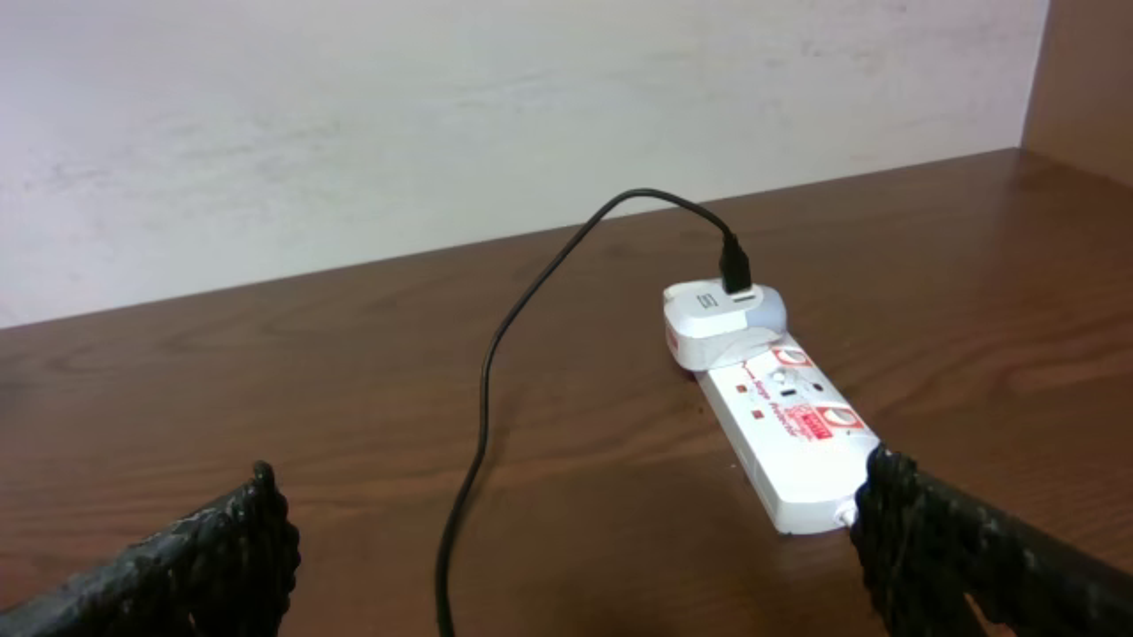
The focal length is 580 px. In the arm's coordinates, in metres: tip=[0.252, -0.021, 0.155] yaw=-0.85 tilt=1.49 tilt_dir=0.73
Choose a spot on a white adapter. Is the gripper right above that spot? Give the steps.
White adapter: pixel (721, 326)
Spot straight below the gripper: below the image
Gap right in the image ≈ 0.076 m
Gap up in the image ≈ 0.220 m
Image right, in the arm's axes = (cos(yaw), sin(yaw)) = (cos(-0.85), sin(-0.85)) = (0.660, -0.751)
Image up, in the arm's axes = (-sin(yaw), cos(yaw)) = (0.751, 0.660)
Move = gap right × image right + gap up × image up = 0.076 × (0.660, -0.751) + 0.220 × (0.751, 0.660) = (0.215, 0.088) m
New position = tip + move = (0.252, -0.021) + (0.215, 0.088) = (0.467, 0.067) m
Distance to move = √(0.215² + 0.088²) = 0.232 m
Lined up (within 0.02 m)? 0.232 ≥ 0.02, so no
